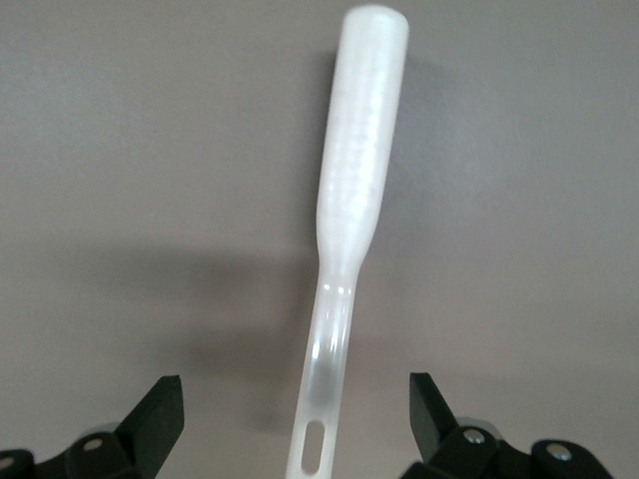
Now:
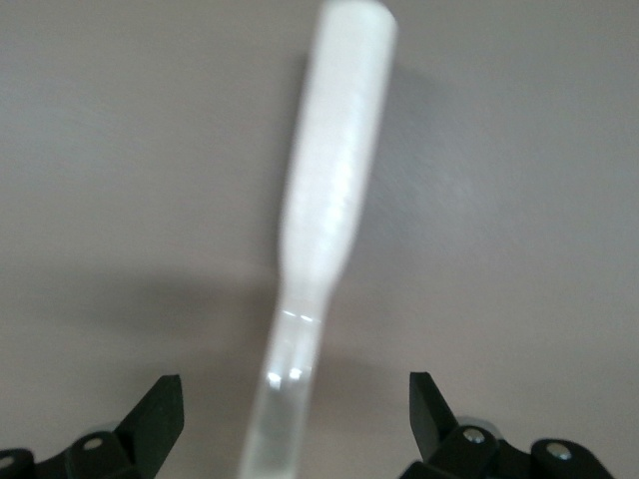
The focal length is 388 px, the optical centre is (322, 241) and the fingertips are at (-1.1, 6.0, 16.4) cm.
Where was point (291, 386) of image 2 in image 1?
[330, 355]
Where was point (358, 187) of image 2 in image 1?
[381, 176]
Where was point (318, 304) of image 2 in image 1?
[350, 282]
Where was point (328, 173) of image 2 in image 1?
[355, 165]
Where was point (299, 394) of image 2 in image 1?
[337, 362]
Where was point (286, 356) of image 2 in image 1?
[326, 328]
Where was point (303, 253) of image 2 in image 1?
[336, 237]
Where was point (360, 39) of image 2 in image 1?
[378, 46]
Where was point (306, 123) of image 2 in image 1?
[333, 122]
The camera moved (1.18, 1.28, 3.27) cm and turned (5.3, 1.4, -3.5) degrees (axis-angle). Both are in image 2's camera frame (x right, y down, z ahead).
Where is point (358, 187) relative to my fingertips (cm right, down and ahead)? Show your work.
Match in image 1: (381, 176)
Lens distortion: small
Corrected for the turn = (381, 176) rotated by (-5.3, -1.4, 3.5) degrees = (373, 216)
Parallax in y = 216 - 187 = 29 px
Pixels from centre = 216 - 241 = -25 px
Depth = (focal length * move down - pixels from centre * move ahead) / parallax = (388 * 1.28 - (-25) * 3.27) / 29 = (496.64 - (-81.75)) / 29 = 578.39 / 29 = 19.9 cm
Right of the camera = (x - centre x) * depth / focal length = (358 - 322) * 19.9 / 388 = 1.8 cm
Down from the camera = (y - centre y) * depth / focal length = (187 - 241) * 19.9 / 388 = -2.8 cm
From the fingertips = (right, down, depth) - fingertips = (1.8, -2.8, 19.9) - (-1.1, 6.0, 16.4) = (2.9, -8.8, 3.5) cm
Between the fingers? no
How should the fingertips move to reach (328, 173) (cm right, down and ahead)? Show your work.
Match in image 1: (355, 165)
Lens distortion: small
Corrected for the turn = (355, 165) rotated by (-5.3, -1.4, 3.5) degrees = (349, 204)
Parallax in y = 204 - 173 = 31 px
Pixels from centre = 204 - 241 = -37 px
Depth = (focal length * move down - pixels from centre * move ahead) / parallax = (388 * 1.28 - (-37) * 3.27) / 31 = (496.64 - (-120.99)) / 31 = 617.63 / 31 = 19.9 cm
Right of the camera = (x - centre x) * depth / focal length = (328 - 322) * 19.9 / 388 = 0.3 cm
Down from the camera = (y - centre y) * depth / focal length = (173 - 241) * 19.9 / 388 = -3.5 cm
From the fingertips = (right, down, depth) - fingertips = (0.3, -3.5, 19.9) - (-1.1, 6.0, 16.4) = (1.4, -9.5, 3.5) cm
Between the fingers? no
